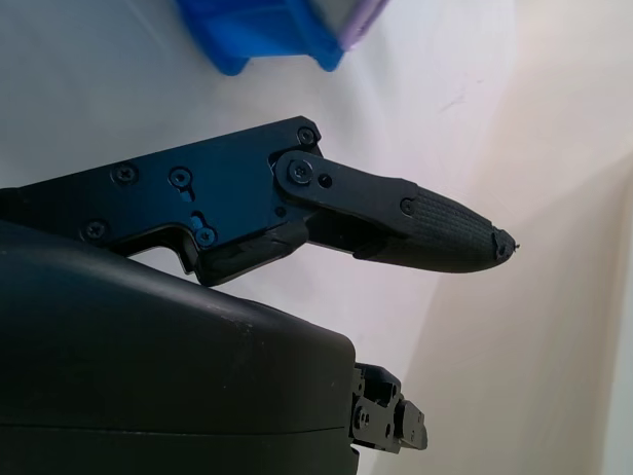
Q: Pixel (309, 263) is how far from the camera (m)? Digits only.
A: 0.362
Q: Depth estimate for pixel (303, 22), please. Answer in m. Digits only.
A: 0.176
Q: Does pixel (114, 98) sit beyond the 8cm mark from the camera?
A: Yes
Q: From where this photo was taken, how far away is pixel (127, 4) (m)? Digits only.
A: 0.186
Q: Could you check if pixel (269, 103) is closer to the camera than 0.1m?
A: No
